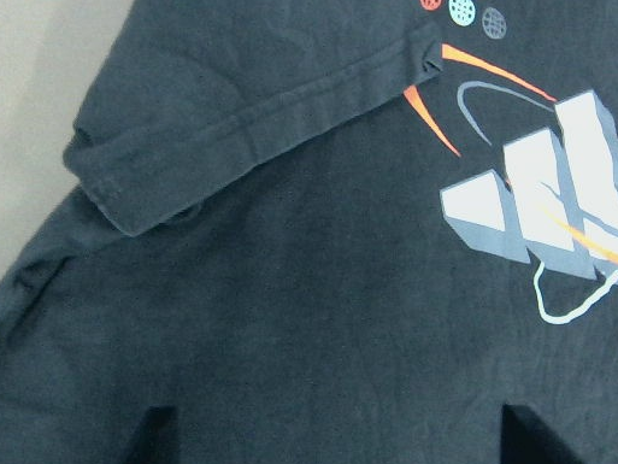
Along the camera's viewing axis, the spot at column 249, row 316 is 31.8 cm out.
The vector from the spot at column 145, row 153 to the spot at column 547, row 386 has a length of 32.8 cm.
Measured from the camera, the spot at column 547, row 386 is 41.5 cm away.
